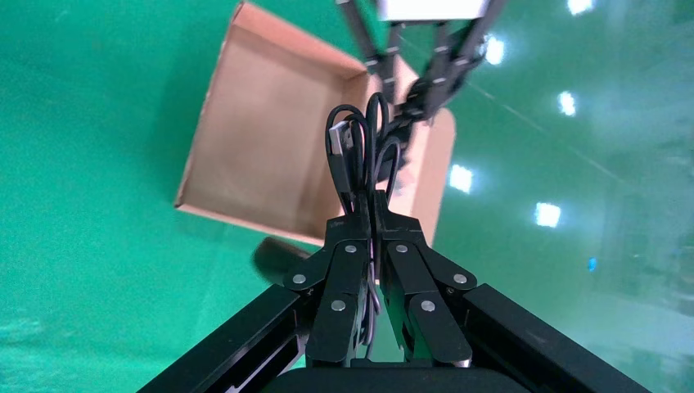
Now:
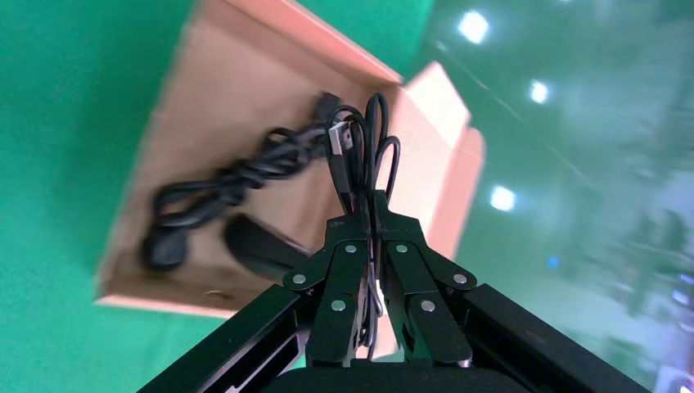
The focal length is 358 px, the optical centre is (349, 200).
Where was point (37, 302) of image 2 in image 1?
[146, 223]
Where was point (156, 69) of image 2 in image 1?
[210, 79]
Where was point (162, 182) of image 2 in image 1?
[216, 150]
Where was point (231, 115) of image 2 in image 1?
[258, 106]
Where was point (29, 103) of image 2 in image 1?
[143, 102]
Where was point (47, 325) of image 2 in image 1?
[151, 239]
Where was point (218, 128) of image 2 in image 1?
[250, 115]
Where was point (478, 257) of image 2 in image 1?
[471, 221]
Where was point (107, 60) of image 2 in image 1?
[183, 75]
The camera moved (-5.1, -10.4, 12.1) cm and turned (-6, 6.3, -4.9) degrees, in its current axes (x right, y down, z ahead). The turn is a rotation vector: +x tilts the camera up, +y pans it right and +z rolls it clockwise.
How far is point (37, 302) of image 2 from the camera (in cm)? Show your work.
In image 1: (146, 223)
Lens distortion: small
With the camera's turn undone = (146, 223) rotated by (6, -6.3, 4.9) degrees = (90, 165)
Parallax in y = 165 - 302 = -137 px
Pixels from centre = 165 - 200 = -35 px
Depth = (focal length * move down - pixels from centre * move ahead) / parallax = (358 * (-10.4) - (-35) * 12.1) / (-137) = (-3723.2 - (-423.5)) / (-137) = -3299.7 / (-137) = 24.1 cm
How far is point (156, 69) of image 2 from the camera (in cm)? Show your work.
In image 1: (210, 79)
Lens distortion: small
With the camera's turn undone = (210, 79) rotated by (6, -6.3, 4.9) degrees = (169, 13)
Parallax in y = 13 - 69 = -56 px
Pixels from centre = 13 - 200 = -187 px
Depth = (focal length * move down - pixels from centre * move ahead) / parallax = (358 * (-10.4) - (-187) * 12.1) / (-56) = (-3723.2 - (-2262.7)) / (-56) = -1460.5 / (-56) = 26.1 cm
